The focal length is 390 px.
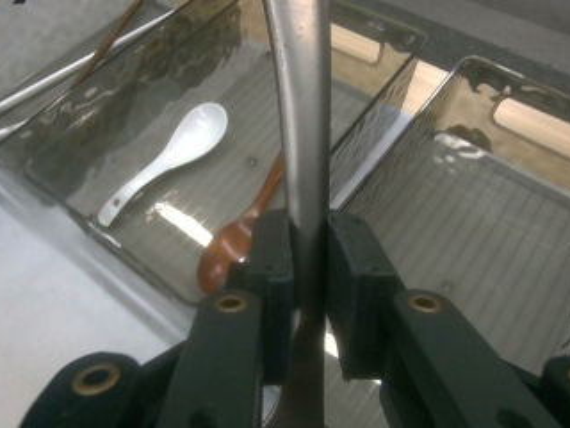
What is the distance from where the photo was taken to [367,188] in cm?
24.2

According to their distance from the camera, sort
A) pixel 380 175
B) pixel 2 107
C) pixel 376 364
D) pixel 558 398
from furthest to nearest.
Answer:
pixel 2 107 > pixel 380 175 > pixel 376 364 > pixel 558 398

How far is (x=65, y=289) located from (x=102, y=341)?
0.169ft

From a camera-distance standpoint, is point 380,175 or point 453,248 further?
point 453,248

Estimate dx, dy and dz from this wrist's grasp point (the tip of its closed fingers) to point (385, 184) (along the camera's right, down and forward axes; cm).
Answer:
(6.9, -2.8, 17.4)

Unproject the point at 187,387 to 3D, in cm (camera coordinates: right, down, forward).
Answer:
(-1.3, 2.2, 4.9)

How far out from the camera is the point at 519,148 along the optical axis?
0.31 metres

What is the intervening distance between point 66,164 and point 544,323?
35.1 centimetres

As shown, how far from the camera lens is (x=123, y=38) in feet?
1.34

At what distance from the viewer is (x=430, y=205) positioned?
1.009 feet

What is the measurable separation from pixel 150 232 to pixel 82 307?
7.1 cm

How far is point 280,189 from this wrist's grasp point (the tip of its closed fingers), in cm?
19.7

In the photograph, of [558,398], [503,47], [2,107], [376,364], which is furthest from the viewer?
[503,47]

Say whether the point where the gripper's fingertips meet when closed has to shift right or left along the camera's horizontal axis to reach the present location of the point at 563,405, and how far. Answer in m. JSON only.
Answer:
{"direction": "right", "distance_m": 0.033}

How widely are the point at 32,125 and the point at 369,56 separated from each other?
0.891 feet

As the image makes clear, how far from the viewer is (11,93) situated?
0.37m

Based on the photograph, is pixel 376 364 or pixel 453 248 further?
pixel 453 248

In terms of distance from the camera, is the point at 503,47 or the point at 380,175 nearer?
the point at 380,175

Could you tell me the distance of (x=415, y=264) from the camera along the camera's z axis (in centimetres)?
28.3

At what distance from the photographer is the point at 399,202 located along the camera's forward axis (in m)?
0.31

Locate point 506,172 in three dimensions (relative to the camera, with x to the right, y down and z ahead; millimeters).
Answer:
(182, -34, 323)

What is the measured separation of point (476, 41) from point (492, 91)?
1.29m

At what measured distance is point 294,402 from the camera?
0.09 meters

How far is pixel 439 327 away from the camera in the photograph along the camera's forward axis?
0.06m

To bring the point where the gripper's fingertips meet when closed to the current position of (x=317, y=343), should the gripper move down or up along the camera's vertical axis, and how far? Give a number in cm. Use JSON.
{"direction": "down", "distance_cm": 2.5}

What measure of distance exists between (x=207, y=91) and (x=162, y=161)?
9.6 cm

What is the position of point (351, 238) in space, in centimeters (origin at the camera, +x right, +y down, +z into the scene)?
(1.5, 0.5, 8.7)
